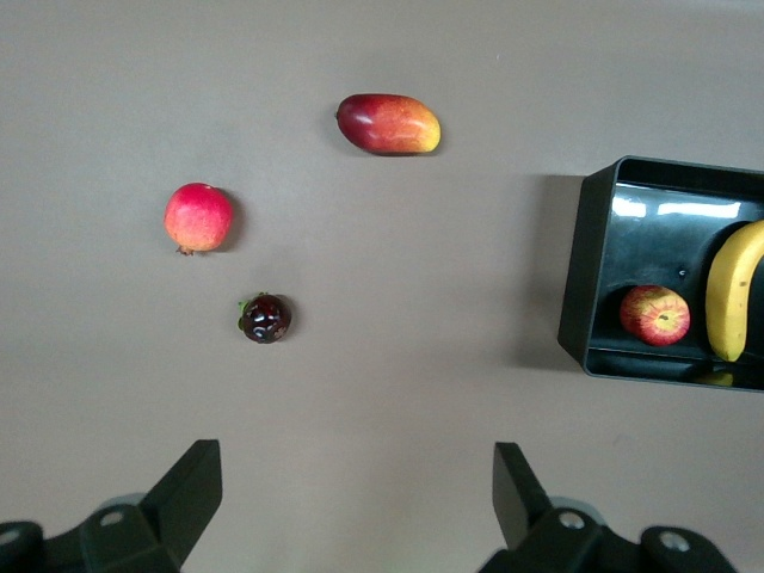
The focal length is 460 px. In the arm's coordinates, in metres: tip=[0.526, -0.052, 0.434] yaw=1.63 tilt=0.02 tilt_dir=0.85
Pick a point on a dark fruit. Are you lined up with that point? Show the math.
Dark fruit: at (266, 315)
Spot straight below the gripper: (374, 306)
Offset right in the image ≈ -0.128 m
Offset up in the image ≈ -0.003 m
Image right, in the arm's axes = (cos(yaw), sin(yaw)) = (cos(1.63), sin(1.63)) = (-0.059, 0.998)
Image up, in the arm's axes = (-sin(yaw), cos(yaw)) = (-0.998, -0.059)
Move = offset right * image right + offset up * image up = -0.128 * (-0.059, 0.998) + (-0.003) * (-0.998, -0.059) = (0.011, -0.128) m
New position = tip + move = (0.526, -0.052) + (0.011, -0.128) = (0.537, -0.180) m
Length of the move = sqrt(0.011^2 + (-0.128)^2) = 0.128 m
Lined up (within 0.02 m)? 0.128 >= 0.02, so no
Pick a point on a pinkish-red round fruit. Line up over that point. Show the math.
Pinkish-red round fruit: at (197, 214)
Spot straight below the gripper: (374, 306)
Offset right in the image ≈ -0.193 m
Offset up in the image ≈ 0.117 m
Image right, in the arm's axes = (cos(yaw), sin(yaw)) = (cos(1.63), sin(1.63)) = (-0.059, 0.998)
Image up, in the arm's axes = (-sin(yaw), cos(yaw)) = (-0.998, -0.059)
Move = offset right * image right + offset up * image up = -0.193 * (-0.059, 0.998) + 0.117 * (-0.998, -0.059) = (-0.105, -0.200) m
New position = tip + move = (0.526, -0.052) + (-0.105, -0.200) = (0.421, -0.252) m
Length of the move = sqrt((-0.105)^2 + (-0.200)^2) = 0.226 m
Already lined up (within 0.02 m)? 0.226 >= 0.02, so no
